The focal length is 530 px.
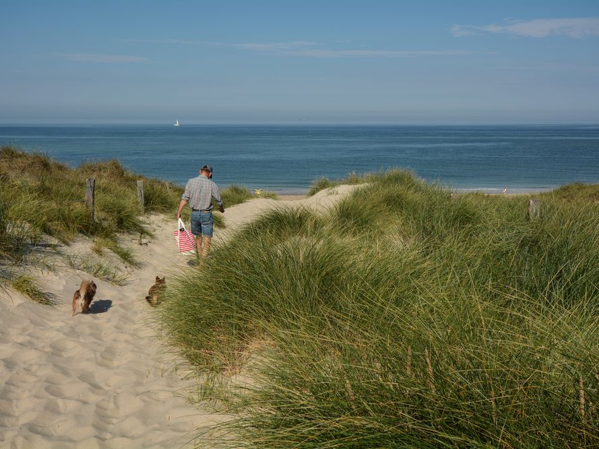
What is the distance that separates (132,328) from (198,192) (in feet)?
10.3

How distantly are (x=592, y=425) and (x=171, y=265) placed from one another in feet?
29.1

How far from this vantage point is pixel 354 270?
209 inches

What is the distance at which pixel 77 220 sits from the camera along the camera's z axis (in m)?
9.92

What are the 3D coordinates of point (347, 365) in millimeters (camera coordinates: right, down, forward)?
(277, 816, 3048)

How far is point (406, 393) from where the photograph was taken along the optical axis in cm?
279

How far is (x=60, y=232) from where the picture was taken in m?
9.39

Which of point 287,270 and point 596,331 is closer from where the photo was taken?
point 596,331

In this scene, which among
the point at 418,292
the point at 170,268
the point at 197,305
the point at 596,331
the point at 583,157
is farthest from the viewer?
the point at 583,157

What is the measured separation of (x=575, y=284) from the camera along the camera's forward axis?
508 centimetres

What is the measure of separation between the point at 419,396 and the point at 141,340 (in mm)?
4292

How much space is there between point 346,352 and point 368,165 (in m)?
53.8

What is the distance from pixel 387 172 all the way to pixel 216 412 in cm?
1498

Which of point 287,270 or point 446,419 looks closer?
point 446,419

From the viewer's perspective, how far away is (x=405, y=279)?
516 centimetres

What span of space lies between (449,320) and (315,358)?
3.17 feet

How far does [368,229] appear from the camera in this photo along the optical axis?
973 cm

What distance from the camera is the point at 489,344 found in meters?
3.24

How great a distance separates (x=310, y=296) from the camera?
490cm

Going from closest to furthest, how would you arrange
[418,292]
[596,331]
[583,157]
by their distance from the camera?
[596,331] → [418,292] → [583,157]

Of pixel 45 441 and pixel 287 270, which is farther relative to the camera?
pixel 287 270

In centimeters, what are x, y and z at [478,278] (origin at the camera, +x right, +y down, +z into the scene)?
(177, 53, 522)

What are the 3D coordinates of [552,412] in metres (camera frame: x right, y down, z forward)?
(1.25, 0.93, 2.61)
